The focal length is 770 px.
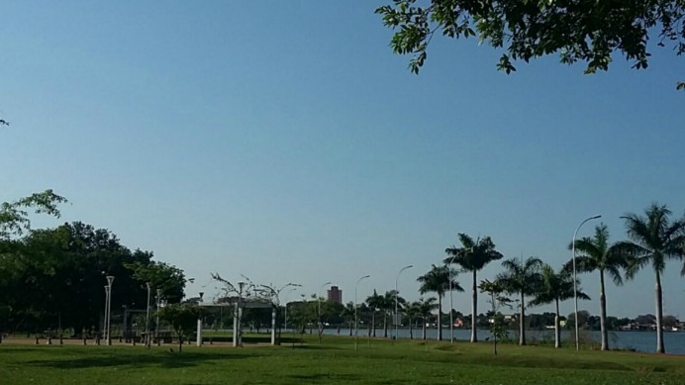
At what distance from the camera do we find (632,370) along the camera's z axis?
115ft

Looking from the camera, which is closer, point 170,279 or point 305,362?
point 305,362

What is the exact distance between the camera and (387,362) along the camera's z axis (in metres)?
38.2

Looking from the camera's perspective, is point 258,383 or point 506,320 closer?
point 258,383

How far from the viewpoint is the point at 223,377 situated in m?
28.2

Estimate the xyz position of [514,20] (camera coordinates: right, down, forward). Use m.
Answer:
(2.19, -2.19, 9.68)

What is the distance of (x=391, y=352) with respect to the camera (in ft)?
171

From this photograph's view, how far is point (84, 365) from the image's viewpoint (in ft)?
118

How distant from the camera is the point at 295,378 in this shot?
1096 inches

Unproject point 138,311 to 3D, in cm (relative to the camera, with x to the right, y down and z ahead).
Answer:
(-2025, 1182, 7707)

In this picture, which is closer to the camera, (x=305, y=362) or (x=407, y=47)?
(x=407, y=47)

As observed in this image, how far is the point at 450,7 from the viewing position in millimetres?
9408

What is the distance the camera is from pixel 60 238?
43.7 m

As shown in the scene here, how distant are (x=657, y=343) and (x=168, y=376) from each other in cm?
4031

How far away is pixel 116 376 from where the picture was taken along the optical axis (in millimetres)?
29230

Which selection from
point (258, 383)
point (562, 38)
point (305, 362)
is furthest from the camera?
point (305, 362)

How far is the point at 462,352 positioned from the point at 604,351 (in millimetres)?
10766

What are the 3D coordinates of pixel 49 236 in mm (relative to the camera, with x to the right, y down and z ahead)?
(-16074, 2414, 43110)

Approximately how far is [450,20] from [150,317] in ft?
182

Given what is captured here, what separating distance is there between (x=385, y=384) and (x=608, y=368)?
15.5 metres

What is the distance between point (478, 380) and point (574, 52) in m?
19.0

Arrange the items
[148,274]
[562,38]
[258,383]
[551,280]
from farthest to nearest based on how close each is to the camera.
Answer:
[551,280], [148,274], [258,383], [562,38]

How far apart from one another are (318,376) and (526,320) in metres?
47.8
